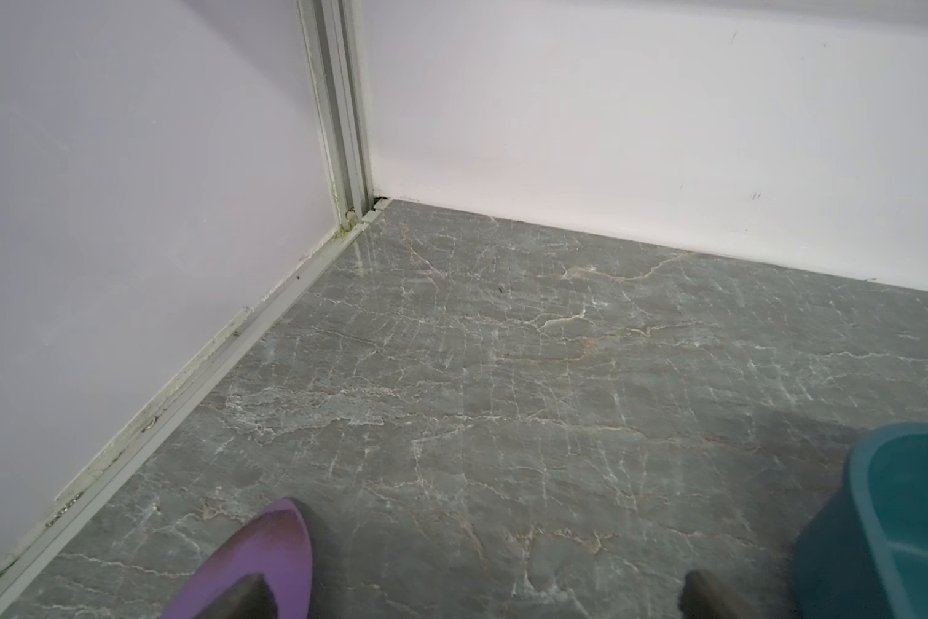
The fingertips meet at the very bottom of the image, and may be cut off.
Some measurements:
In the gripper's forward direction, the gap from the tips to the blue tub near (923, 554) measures 6.8 centimeters.
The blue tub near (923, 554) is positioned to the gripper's right.
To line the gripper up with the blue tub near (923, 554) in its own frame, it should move 20.7 centimeters to the right and 7.0 centimeters down.
